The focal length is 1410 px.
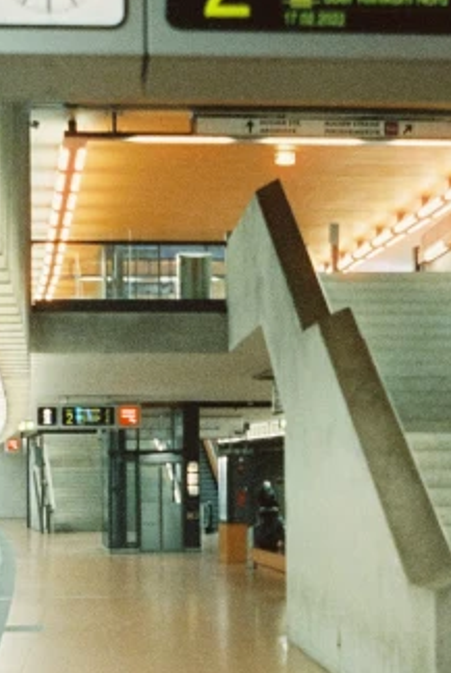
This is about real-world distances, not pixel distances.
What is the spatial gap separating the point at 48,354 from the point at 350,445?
11095 mm

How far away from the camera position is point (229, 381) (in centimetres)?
2268

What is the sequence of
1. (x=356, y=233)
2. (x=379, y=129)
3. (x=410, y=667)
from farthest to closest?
(x=356, y=233) > (x=379, y=129) > (x=410, y=667)

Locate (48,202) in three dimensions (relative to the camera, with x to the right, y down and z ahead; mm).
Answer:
(-2688, -2020, 21812)

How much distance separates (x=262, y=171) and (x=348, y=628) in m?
11.2

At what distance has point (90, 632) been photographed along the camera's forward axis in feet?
41.9

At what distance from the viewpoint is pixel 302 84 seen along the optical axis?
5115mm

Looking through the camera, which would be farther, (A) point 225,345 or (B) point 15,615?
(A) point 225,345

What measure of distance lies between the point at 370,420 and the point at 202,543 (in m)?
20.8

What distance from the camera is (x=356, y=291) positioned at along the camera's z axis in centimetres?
1422

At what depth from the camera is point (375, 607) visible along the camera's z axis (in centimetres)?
824

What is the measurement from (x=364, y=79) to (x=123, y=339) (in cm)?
1437

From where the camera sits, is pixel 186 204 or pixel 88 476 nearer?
pixel 186 204

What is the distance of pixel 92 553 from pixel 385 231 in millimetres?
8122

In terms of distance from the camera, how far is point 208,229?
81.4ft

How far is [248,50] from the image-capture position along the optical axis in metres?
4.87

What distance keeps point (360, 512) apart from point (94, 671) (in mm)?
2710

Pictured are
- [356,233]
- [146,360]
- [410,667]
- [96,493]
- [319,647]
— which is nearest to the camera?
[410,667]

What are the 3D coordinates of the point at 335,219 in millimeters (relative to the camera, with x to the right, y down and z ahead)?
(1869, -1970, 24152)

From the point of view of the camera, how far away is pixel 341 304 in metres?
14.0

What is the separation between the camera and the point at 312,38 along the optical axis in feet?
16.0

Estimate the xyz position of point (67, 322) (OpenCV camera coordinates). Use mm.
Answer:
(-2158, -173, 19403)

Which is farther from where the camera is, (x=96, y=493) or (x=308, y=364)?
(x=96, y=493)
